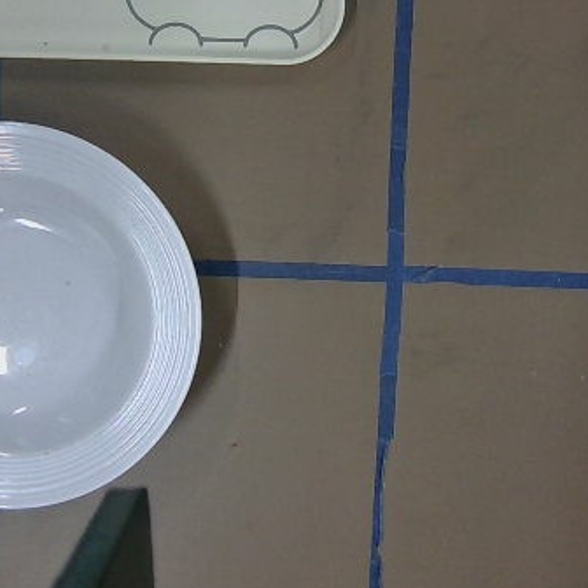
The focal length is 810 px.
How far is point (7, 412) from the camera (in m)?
0.488
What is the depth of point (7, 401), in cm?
48.9
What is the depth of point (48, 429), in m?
0.483
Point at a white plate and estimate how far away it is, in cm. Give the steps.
Pixel: (7, 300)
Endpoints: (5, 123), (5, 506)
Span in the image = 506 − 123 = 383 px
Real span ≈ 22.4 cm
Distance = focal length × real span ÷ span in the image = 810 × 22.4 ÷ 383 = 47.4 cm
